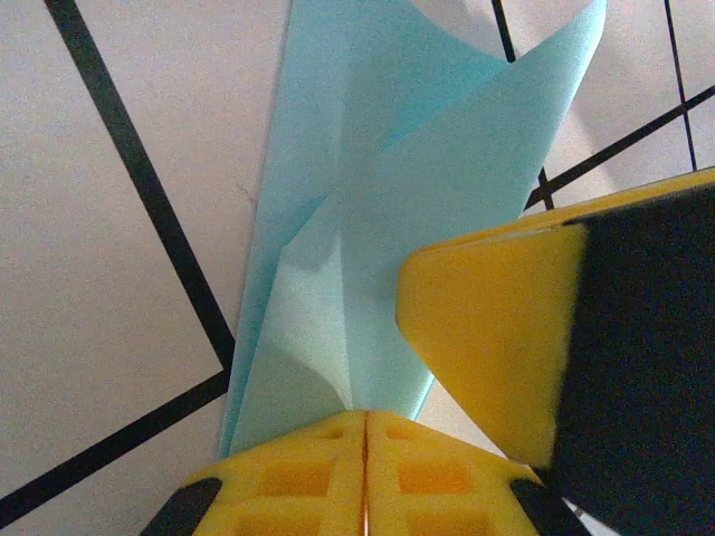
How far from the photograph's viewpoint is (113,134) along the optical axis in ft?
0.226

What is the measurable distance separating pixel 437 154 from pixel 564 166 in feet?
0.180

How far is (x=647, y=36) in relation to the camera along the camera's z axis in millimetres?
159

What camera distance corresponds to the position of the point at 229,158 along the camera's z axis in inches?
3.11

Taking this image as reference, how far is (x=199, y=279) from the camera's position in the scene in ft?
0.251

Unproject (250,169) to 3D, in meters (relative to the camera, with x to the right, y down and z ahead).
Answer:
(-0.019, -0.019, 0.081)

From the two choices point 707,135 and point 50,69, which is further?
point 707,135

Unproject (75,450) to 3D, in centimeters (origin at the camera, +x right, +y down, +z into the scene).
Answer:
(-4.3, 2.8, 6.7)

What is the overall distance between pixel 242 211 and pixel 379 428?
4.7cm

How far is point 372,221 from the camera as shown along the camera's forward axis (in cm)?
9.5

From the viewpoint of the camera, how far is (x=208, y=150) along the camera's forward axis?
0.077 meters

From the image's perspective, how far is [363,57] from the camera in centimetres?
9.4

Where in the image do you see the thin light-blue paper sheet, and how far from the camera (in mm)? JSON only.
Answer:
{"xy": [335, 223], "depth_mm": 91}

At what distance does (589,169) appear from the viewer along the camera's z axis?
0.140 metres

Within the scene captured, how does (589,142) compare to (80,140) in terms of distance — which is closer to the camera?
(80,140)

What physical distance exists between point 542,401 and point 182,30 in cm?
8.1

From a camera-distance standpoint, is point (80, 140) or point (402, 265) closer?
point (80, 140)

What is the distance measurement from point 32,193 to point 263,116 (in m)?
0.039
